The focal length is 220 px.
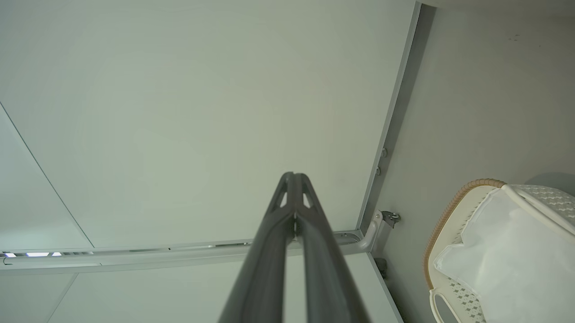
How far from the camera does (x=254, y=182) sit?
0.827 meters

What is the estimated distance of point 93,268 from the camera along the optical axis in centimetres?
79.0

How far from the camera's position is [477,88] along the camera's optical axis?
49.1 cm

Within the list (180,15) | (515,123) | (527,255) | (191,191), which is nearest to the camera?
(527,255)

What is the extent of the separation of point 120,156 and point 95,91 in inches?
8.31

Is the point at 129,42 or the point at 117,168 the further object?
the point at 117,168

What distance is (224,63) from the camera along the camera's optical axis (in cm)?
60.9

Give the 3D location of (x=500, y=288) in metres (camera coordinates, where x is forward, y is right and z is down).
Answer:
(0.396, 0.403, 0.240)

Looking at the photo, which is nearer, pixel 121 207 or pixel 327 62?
pixel 327 62

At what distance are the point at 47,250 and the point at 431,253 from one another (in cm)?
135.7

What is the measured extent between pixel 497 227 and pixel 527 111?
0.224 metres

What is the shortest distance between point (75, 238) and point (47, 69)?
2.140 ft

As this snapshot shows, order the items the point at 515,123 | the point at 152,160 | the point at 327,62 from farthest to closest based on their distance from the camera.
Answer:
the point at 152,160
the point at 327,62
the point at 515,123

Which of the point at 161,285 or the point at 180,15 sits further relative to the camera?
the point at 161,285

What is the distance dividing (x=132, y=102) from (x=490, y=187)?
0.841 metres

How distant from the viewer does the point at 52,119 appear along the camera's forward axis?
2.007 ft

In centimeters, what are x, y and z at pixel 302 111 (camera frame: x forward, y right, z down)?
(70.2, 4.9, -15.8)

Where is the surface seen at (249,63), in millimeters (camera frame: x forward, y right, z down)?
(617, -103, -273)

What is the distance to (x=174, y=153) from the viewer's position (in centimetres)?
72.2

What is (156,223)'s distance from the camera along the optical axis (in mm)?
878

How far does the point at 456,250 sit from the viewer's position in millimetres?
449

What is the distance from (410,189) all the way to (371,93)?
350mm

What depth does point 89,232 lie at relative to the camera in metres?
0.864
